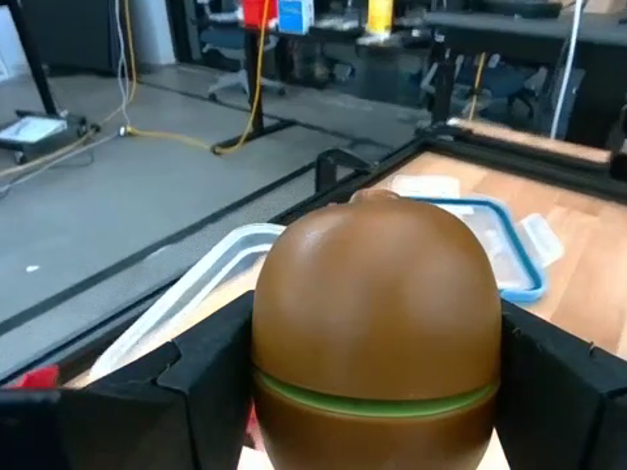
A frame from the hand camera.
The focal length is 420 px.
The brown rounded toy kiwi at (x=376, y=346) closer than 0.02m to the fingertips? no
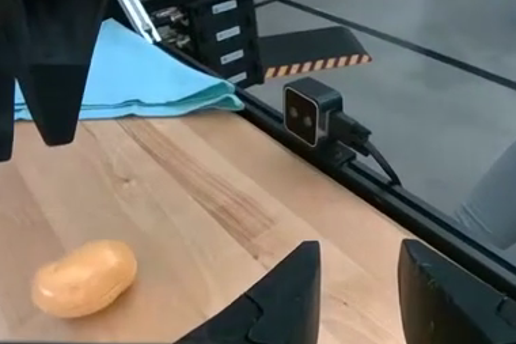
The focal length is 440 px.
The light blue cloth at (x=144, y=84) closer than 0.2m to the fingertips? no
